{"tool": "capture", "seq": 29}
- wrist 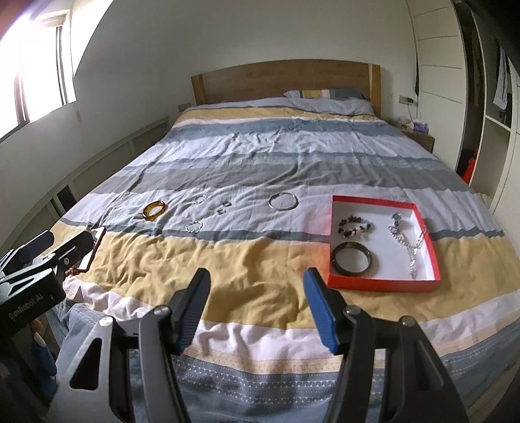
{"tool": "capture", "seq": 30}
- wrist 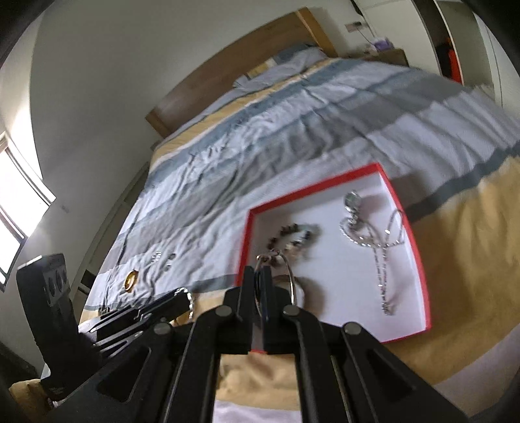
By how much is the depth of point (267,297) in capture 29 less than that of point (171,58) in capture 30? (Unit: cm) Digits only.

95.6

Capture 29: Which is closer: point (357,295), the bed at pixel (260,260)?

point (357,295)

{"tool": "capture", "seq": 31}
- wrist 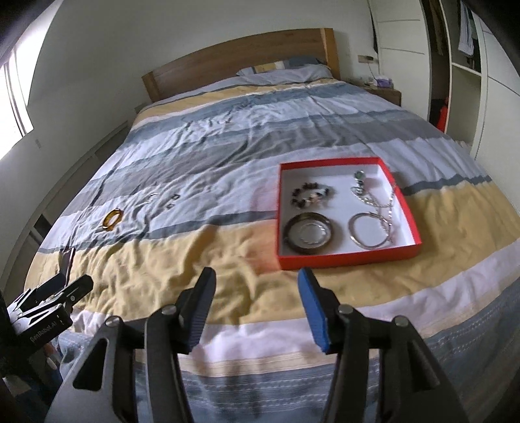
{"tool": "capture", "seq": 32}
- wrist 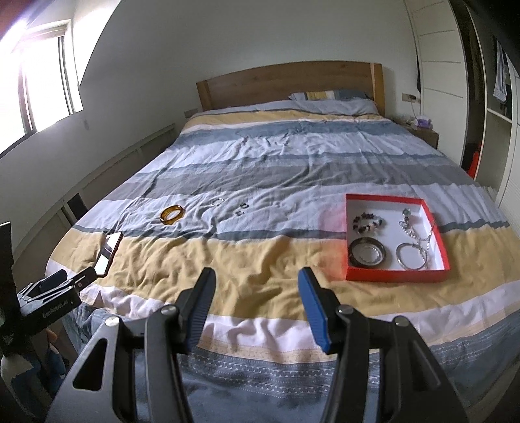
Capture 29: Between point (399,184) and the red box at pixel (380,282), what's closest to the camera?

red box at pixel (380,282)

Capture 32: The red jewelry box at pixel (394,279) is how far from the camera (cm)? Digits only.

25.9

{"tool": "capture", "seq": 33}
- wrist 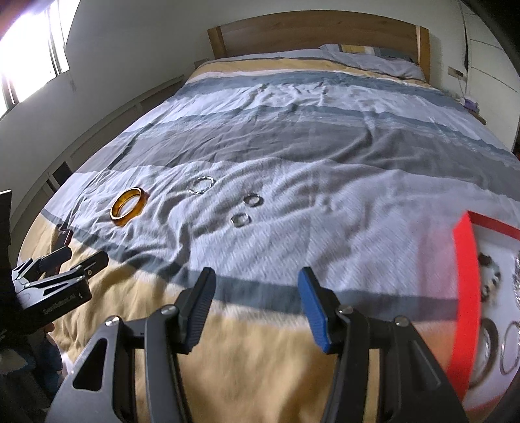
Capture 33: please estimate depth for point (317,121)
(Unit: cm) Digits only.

35.5

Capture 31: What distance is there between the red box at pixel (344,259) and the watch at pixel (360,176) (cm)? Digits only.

18.4

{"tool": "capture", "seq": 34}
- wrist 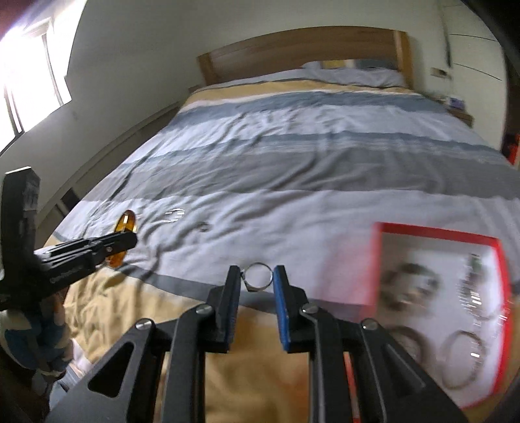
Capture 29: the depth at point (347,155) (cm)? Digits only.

64.8

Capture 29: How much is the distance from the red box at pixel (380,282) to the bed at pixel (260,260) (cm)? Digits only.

20.1

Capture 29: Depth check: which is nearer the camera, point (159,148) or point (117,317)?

point (117,317)

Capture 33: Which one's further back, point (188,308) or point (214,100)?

point (214,100)

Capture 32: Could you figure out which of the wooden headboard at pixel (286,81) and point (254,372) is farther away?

wooden headboard at pixel (286,81)

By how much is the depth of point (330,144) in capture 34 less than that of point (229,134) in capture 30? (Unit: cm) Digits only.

44.3

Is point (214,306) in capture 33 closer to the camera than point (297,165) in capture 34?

Yes.

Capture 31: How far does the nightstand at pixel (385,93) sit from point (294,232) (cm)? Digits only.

175.7

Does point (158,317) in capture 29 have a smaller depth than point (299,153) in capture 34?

Yes.

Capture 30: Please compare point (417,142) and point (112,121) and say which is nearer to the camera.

point (417,142)

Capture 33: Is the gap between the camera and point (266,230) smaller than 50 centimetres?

Yes.

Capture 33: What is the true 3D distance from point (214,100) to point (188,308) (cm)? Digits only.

73.1

